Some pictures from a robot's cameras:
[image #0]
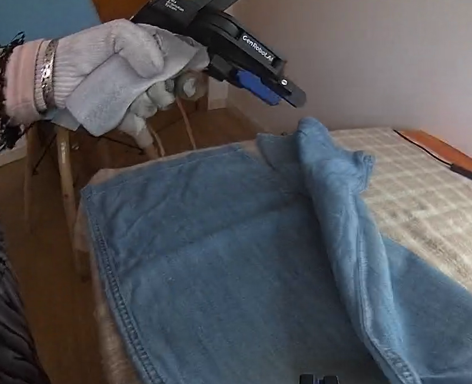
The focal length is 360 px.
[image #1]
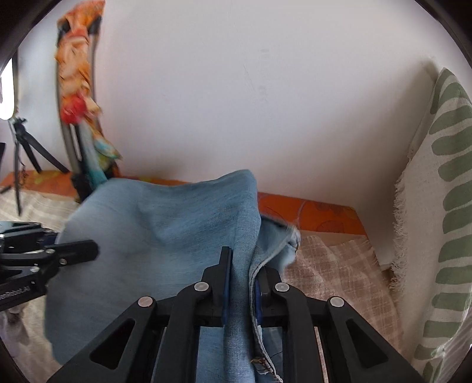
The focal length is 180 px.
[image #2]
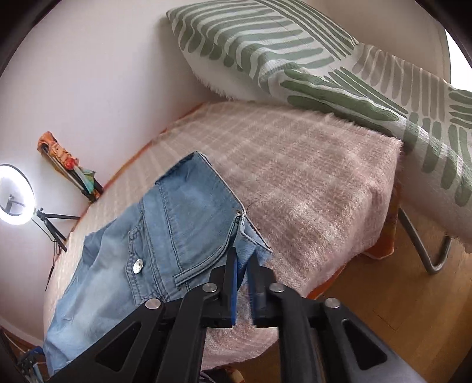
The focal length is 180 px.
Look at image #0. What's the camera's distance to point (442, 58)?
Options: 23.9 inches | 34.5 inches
23.9 inches
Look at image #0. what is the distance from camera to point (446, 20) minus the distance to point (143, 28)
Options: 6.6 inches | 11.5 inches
11.5 inches
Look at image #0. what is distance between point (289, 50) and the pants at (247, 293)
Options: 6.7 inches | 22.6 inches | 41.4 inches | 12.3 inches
41.4 inches
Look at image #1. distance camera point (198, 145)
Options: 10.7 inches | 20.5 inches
10.7 inches
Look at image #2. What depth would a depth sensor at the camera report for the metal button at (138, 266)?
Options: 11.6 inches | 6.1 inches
6.1 inches
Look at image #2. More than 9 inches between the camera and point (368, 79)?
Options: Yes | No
Yes
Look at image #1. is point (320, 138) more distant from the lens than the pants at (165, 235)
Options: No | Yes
Yes
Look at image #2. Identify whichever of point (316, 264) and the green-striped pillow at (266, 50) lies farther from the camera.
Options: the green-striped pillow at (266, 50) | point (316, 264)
the green-striped pillow at (266, 50)
